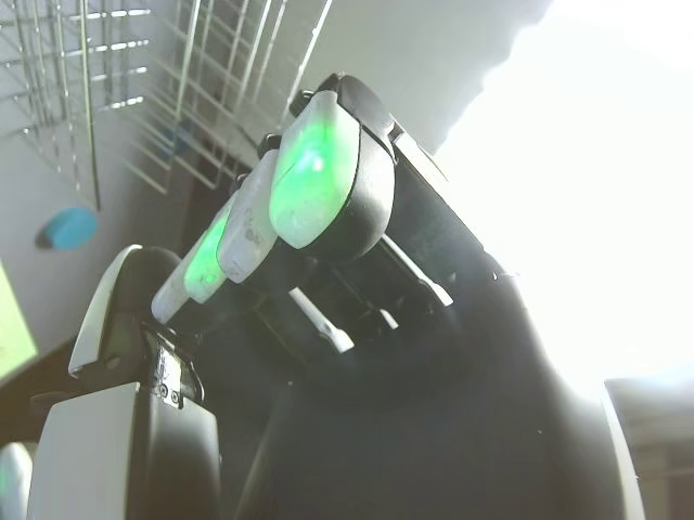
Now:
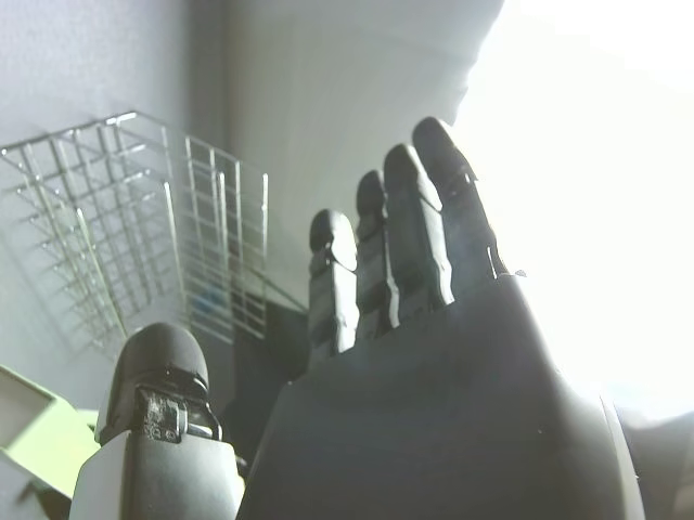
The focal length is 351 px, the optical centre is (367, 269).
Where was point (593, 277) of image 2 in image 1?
[612, 235]
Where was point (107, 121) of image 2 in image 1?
out of view
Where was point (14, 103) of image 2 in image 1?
out of view
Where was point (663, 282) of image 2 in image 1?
[672, 257]
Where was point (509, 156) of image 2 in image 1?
[608, 67]
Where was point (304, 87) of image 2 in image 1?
out of view
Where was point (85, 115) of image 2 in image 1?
out of view
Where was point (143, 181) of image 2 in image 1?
out of view
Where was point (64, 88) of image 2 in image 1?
out of view
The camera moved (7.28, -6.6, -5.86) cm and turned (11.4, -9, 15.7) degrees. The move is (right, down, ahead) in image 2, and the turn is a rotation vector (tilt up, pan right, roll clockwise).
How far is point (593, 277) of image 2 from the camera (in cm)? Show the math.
In image 1: (612, 235)
Lens distortion: small
Corrected for the turn = (612, 235) rotated by (-11.4, 9, -15.7) degrees = (686, 224)
Parallax in x = 686 - 593 = 93 px
Pixels from centre = 686 - 367 = 319 px
Depth = (focal length · move right - pixels from centre · move ahead) / parallax = (351 · 7.28 - 319 · (-5.86)) / 93 = (2555.28 - (-1869.34)) / 93 = 4424.62 / 93 = 47.6 cm
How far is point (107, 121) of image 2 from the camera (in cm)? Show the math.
In image 1: out of view, so can't triangulate
Estimated depth ≈ 30.7 cm
